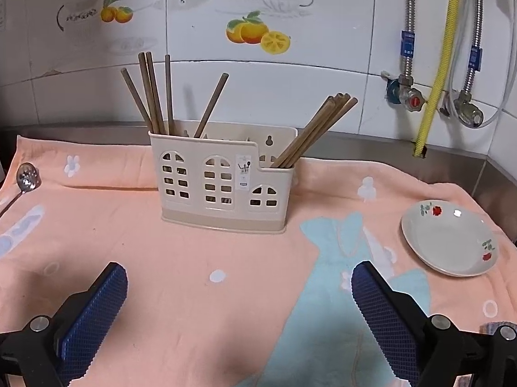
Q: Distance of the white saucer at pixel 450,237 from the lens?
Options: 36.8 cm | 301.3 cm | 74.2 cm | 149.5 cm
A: 36.8 cm
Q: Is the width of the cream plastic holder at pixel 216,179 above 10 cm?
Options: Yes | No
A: Yes
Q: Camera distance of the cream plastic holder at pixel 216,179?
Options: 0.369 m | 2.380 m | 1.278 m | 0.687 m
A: 0.369 m
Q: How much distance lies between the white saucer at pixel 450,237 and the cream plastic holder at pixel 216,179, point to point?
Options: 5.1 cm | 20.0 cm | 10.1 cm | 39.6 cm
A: 39.6 cm
